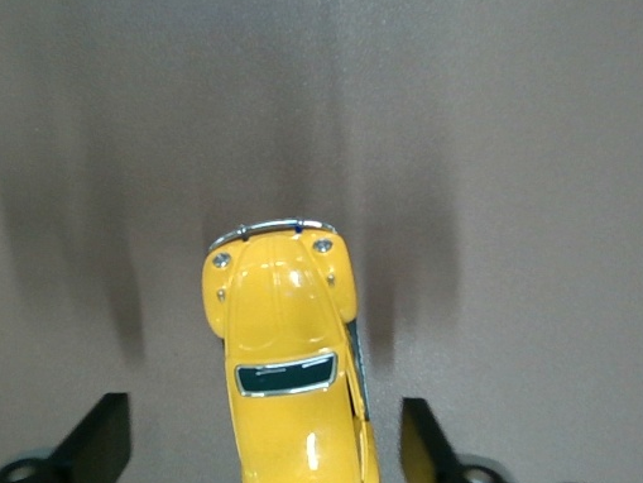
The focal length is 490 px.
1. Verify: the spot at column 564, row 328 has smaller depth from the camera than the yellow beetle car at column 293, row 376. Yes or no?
No.
